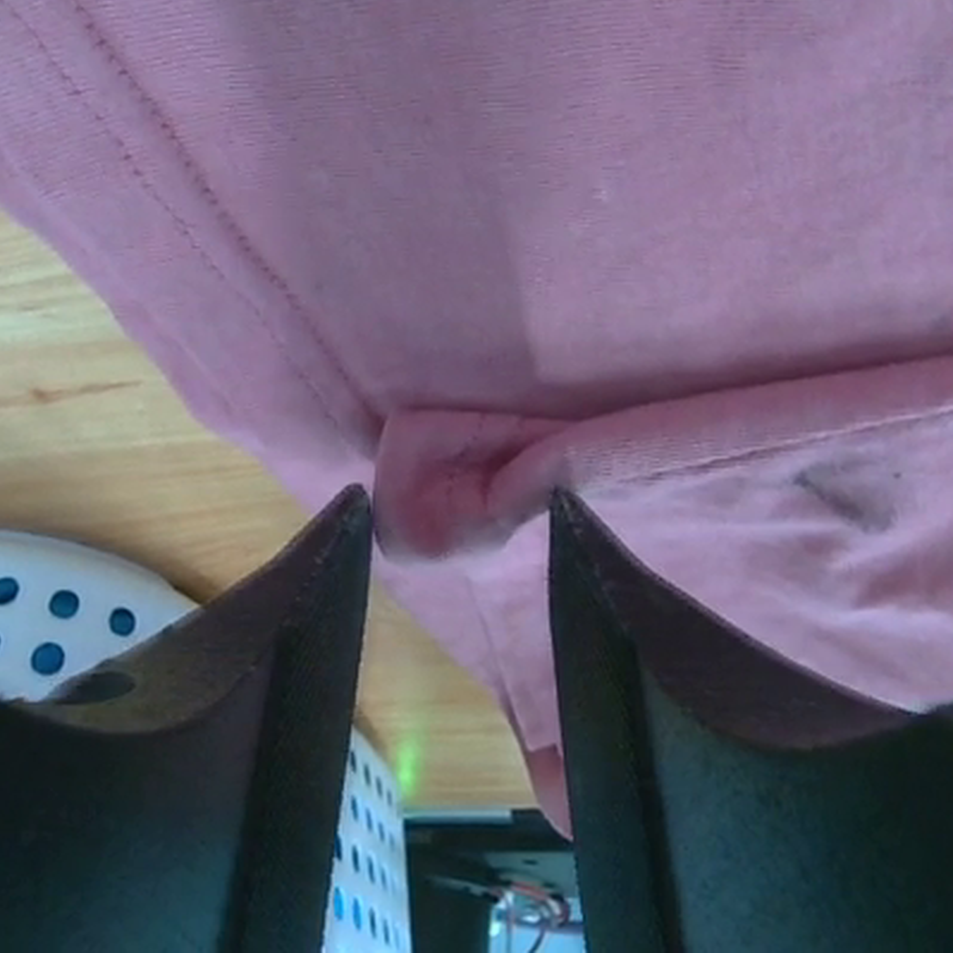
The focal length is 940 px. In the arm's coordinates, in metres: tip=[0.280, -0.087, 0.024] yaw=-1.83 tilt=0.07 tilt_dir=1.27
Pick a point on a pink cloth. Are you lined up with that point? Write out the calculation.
Pink cloth: pixel (727, 170)
Spot straight below the gripper: (458, 514)
Error right in the image ~ 0.031 m
Error up in the image ~ 0.060 m
Image right, in the arm's axes = (cos(yaw), sin(yaw)) = (cos(-1.83), sin(-1.83)) = (-0.256, -0.967)
Image up, in the arm's axes = (-sin(yaw), cos(yaw)) = (0.967, -0.256)
Move = error right * image right + error up * image up = 0.031 * (-0.256, -0.967) + 0.060 * (0.967, -0.256) = (0.050, -0.045) m
Target = tip + move = (0.280, -0.087) + (0.050, -0.045) = (0.330, -0.132) m
Distance to move = sqrt(0.050**2 + (-0.045)**2) = 0.067 m
Lined up (within 0.02 m)? 0.067 >= 0.02, so no
